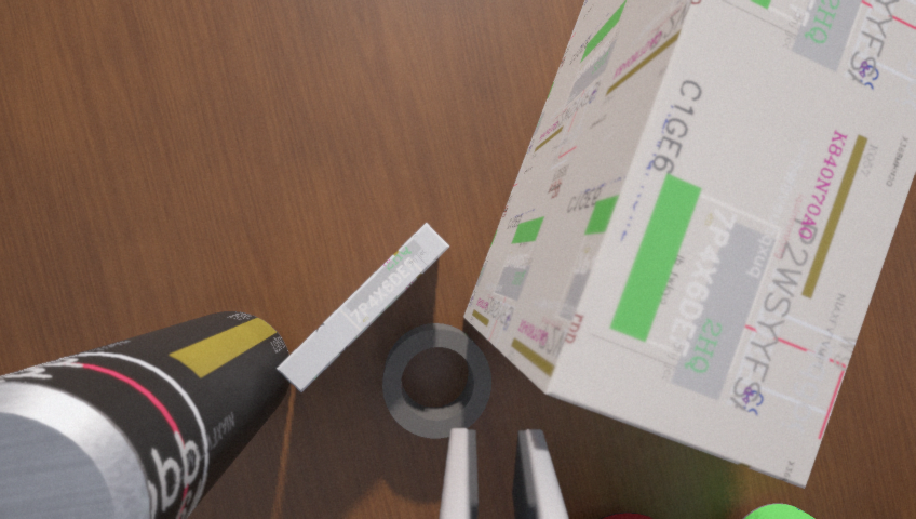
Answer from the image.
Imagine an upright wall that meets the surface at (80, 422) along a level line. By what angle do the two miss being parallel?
~45°
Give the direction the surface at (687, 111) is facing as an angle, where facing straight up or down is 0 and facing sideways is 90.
~0°
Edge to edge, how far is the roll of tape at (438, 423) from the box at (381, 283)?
~1.7 centimeters
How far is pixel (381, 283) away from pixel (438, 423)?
~7.2 centimeters
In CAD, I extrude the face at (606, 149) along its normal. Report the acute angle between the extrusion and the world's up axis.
~90°
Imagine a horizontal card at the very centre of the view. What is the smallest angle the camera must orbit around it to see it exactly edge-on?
~83°
